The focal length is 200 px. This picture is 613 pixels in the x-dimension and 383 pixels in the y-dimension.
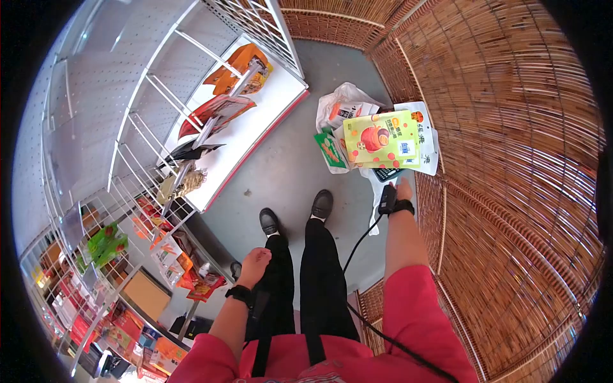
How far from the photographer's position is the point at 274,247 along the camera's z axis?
0.879 m

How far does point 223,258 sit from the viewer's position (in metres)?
1.097

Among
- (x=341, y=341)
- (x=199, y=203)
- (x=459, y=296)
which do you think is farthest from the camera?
(x=199, y=203)

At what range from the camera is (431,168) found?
580 mm

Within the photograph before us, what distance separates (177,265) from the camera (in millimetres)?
754

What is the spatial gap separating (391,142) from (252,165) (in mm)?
602

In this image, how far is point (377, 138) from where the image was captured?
0.583 m

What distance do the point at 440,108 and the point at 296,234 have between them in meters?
0.845

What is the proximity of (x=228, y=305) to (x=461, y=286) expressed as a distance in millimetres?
762

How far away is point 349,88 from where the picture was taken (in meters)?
0.698

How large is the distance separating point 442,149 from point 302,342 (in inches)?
25.12

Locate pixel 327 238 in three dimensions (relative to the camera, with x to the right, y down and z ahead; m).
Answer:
(0.065, 0.184, 0.842)

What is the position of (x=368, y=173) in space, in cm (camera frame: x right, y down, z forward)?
(24.9, -10.4, 85.7)

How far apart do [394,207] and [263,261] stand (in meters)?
0.333

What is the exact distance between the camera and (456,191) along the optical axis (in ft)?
1.626

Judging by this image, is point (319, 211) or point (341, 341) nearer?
point (341, 341)

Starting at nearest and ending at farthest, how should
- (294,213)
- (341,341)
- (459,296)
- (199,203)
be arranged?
(341,341)
(459,296)
(199,203)
(294,213)

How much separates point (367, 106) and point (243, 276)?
24.28 inches

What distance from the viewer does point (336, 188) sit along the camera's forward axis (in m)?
0.929

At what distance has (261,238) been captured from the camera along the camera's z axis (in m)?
1.064

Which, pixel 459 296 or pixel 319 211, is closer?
pixel 459 296

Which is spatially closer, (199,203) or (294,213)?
(199,203)

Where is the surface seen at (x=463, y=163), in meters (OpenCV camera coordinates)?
(0.408, -0.091, 0.410)
